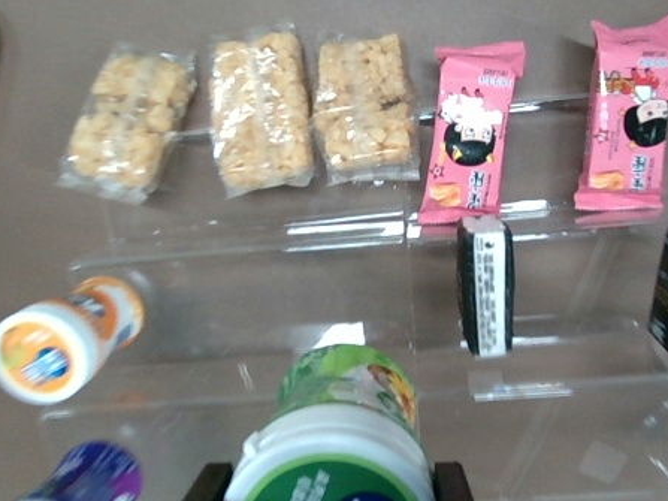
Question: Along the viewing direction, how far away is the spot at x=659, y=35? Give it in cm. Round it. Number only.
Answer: 36

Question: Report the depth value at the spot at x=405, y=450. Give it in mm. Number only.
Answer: 130

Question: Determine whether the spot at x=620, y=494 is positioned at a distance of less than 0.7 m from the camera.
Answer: Yes.

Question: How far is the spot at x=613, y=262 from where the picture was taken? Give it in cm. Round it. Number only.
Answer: 44

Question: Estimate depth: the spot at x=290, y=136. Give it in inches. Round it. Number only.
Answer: 16

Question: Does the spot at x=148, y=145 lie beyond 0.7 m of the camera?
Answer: No.

